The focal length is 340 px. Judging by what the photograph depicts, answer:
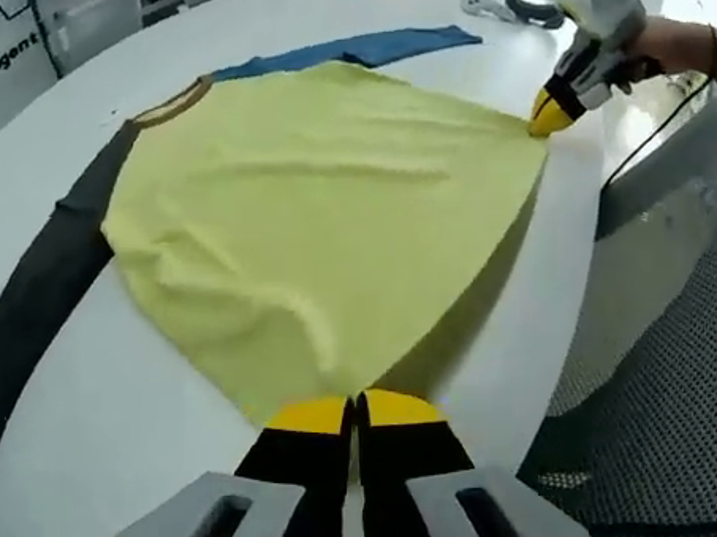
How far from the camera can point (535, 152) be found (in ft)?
0.893

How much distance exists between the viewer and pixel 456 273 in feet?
0.674

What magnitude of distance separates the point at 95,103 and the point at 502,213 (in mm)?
615

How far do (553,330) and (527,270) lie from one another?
45mm

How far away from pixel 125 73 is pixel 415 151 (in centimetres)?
58.6

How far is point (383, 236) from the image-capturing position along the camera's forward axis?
0.221 m

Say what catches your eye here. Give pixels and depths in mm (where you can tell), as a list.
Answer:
- mesh chair [716,385]
- shirt [320,203]: 237 mm
- white tabletop [146,409]: 157 mm

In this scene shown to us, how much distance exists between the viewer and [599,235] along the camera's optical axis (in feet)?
0.729

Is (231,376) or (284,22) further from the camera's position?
(284,22)

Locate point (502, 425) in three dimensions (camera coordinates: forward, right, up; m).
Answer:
(0.154, 0.077, -0.085)

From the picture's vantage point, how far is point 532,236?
221mm

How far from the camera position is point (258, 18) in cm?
54.9

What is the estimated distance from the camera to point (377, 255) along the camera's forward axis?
0.697 feet

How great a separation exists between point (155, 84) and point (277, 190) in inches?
14.12

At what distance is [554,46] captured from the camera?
0.475 m

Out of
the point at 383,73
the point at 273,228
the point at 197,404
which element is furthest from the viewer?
the point at 383,73

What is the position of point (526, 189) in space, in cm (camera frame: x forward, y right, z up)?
(24.6, 13.9, 6.2)
